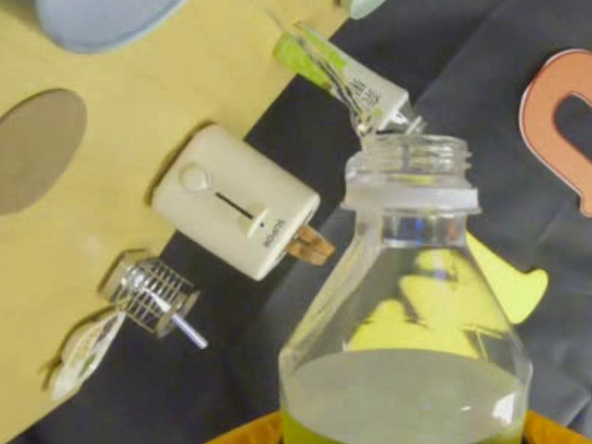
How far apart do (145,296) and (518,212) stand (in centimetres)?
65.5

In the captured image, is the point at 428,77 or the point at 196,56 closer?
the point at 196,56

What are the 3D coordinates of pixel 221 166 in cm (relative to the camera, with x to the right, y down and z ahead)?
(-8.6, -7.0, 53.2)

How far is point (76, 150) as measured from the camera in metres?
0.39

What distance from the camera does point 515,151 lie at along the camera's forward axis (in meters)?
0.79

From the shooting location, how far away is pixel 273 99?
0.77m

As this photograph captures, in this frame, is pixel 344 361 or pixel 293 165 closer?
pixel 344 361

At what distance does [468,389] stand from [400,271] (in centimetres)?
3.3

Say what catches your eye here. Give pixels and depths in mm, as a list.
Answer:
- sachet (350, 83): 545 mm
- cream box (236, 202): 533 mm
- bottle (404, 403): 90 mm

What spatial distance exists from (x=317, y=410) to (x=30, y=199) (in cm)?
35.8

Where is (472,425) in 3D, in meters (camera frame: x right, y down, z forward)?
(0.035, 0.050, 0.087)

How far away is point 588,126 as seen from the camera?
2.546 ft

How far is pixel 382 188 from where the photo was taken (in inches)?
4.13

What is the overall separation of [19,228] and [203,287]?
47.8cm

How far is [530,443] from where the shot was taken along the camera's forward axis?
9.9 cm

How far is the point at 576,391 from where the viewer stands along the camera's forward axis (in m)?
0.85

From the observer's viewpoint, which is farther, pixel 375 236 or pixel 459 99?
pixel 459 99

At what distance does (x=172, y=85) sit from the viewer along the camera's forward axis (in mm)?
454
